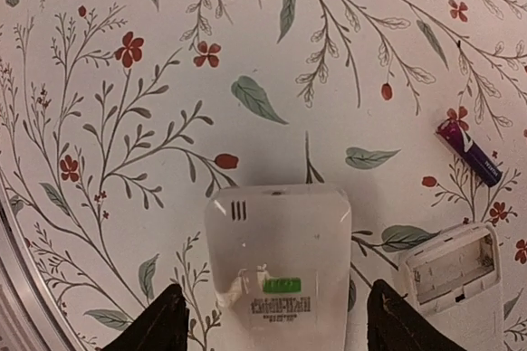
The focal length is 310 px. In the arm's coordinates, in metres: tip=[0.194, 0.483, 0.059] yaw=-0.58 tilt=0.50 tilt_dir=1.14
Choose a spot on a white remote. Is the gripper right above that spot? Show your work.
White remote: pixel (278, 251)
Where the gripper would land: (281, 268)
Offset right in the picture ≈ 0.000 m
Offset up in the picture ≈ 0.008 m
Picture right, in the arm's axes = (cos(yaw), sin(yaw)) = (cos(-0.58), sin(-0.58)) = (0.836, -0.548)
Picture up, in the arm's axes = (-sin(yaw), cos(yaw)) = (0.548, 0.836)
Move = offset right * picture right + offset up * picture up = 0.000 * (0.836, -0.548) + 0.008 * (0.548, 0.836) = (0.004, 0.007) m
Target = tip + move = (0.194, 0.483) + (0.004, 0.007) = (0.198, 0.490) m
Length of the move = sqrt(0.004^2 + 0.007^2) = 0.008 m
Lined up (within 0.02 m)? 0.008 < 0.02, so yes
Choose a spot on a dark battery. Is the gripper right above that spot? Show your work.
Dark battery: pixel (467, 152)
Where the gripper would land: (281, 268)
Offset right in the picture ≈ 0.091 m
Offset up in the picture ≈ 0.047 m
Picture right, in the arm's axes = (cos(yaw), sin(yaw)) = (cos(-0.58), sin(-0.58)) = (0.836, -0.548)
Picture up, in the arm's axes = (-sin(yaw), cos(yaw)) = (0.548, 0.836)
Move = offset right * picture right + offset up * picture up = 0.091 * (0.836, -0.548) + 0.047 * (0.548, 0.836) = (0.102, -0.011) m
Target = tip + move = (0.194, 0.483) + (0.102, -0.011) = (0.296, 0.472) m
Length of the move = sqrt(0.102^2 + (-0.011)^2) = 0.103 m
Lined up (within 0.02 m)? 0.103 >= 0.02, so no
